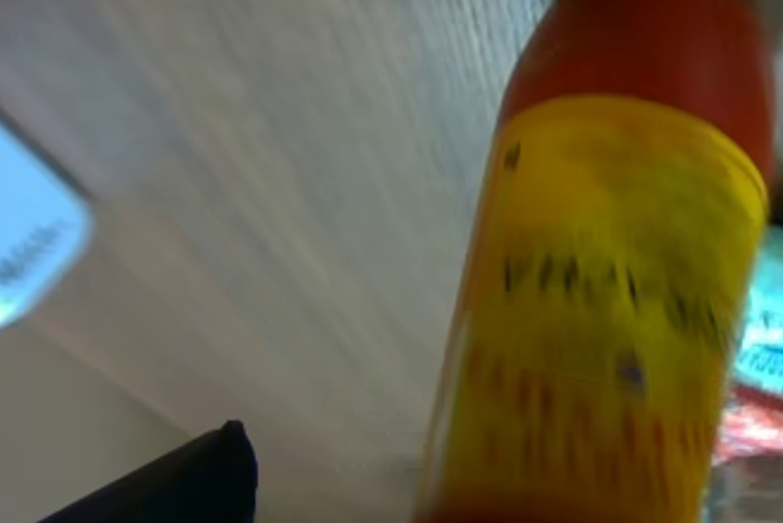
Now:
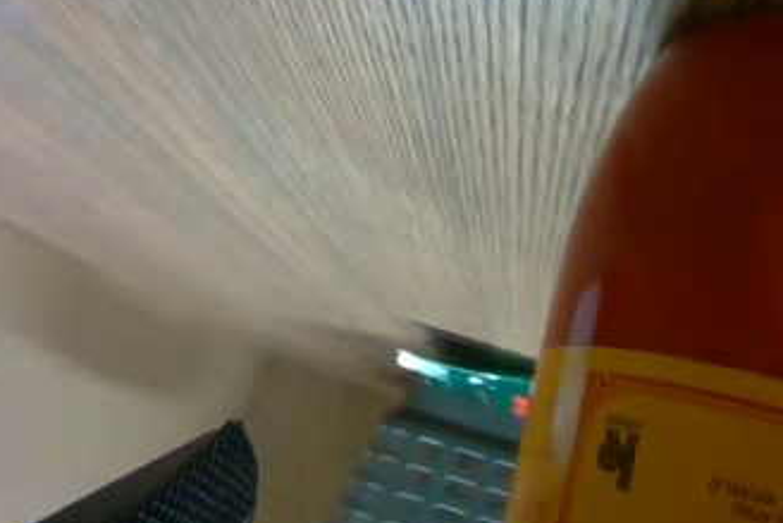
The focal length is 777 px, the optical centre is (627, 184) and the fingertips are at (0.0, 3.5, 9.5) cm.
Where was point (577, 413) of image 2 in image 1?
[496, 156]
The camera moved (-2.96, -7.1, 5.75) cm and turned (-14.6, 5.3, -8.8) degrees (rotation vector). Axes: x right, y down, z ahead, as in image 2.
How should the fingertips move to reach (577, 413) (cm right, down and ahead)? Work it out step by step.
Match in image 1: (496, 156)
Lens distortion: small
Without the rotation = (496, 156) rotated by (14.6, -5.3, 8.8) degrees = (435, -78)
Disparity in y = -78 - 413 = -491 px
Pixels from centre = -78 - 184 = -262 px
Depth = (focal length · move down - pixels from centre · move ahead) / disparity = (777 · (-7.1) - (-262) · 5.75) / (-491) = (-5516.7 - (-1506.5)) / (-491) = -4010.2 / (-491) = 8.2 cm
Right of the camera = (x - centre x) · depth / focal length = (577 - 627) · 8.2 / 777 = -0.5 cm
Down from the camera = (y - centre y) · depth / focal length = (413 - 184) · 8.2 / 777 = 2.4 cm
From the fingertips = (right, down, depth) - fingertips = (-0.5, 2.4, 8.2) - (0.0, 3.5, 9.5) = (-0.5, -1.1, -1.3) cm
Between the fingers? maybe
